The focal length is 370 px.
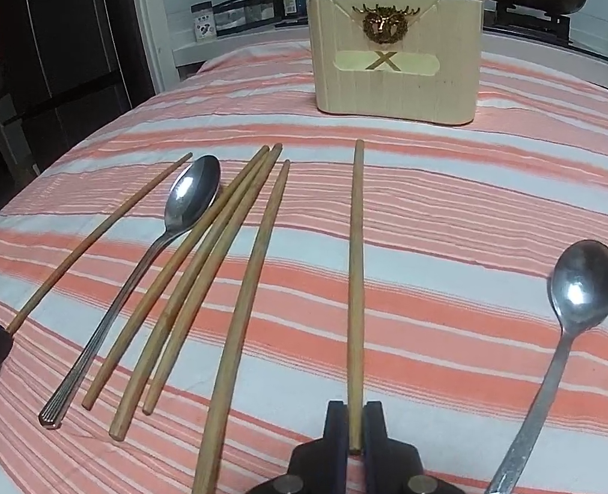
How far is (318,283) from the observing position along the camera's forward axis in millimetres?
175

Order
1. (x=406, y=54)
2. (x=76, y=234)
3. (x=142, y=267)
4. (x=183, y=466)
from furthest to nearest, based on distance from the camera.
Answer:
(x=406, y=54)
(x=76, y=234)
(x=142, y=267)
(x=183, y=466)

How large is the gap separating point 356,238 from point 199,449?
130 millimetres

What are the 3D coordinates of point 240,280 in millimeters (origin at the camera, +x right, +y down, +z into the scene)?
(-32, 16, 184)

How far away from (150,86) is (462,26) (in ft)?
2.723

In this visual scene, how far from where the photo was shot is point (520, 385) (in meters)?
0.116

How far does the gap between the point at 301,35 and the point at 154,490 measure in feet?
2.592

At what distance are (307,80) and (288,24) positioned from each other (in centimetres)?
43.3

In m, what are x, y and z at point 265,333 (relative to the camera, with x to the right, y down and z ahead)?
(-0.017, 0.037, 0.156)

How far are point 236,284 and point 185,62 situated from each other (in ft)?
2.856

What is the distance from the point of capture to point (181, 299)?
17.8 cm

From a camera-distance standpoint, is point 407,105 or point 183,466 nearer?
point 183,466

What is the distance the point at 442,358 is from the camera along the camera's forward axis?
0.435ft

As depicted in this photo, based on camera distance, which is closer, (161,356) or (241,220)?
(161,356)

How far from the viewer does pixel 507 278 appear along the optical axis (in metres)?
0.160

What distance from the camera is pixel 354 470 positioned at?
0.341 ft

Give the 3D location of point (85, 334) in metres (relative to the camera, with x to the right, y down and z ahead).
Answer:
(-0.123, 0.042, 0.175)

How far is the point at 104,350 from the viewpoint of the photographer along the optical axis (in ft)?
0.537

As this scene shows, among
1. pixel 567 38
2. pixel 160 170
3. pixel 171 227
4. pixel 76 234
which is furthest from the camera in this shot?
pixel 567 38

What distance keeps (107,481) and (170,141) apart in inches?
13.41

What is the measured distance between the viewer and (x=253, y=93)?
18.38 inches

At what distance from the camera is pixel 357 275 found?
17.5 cm
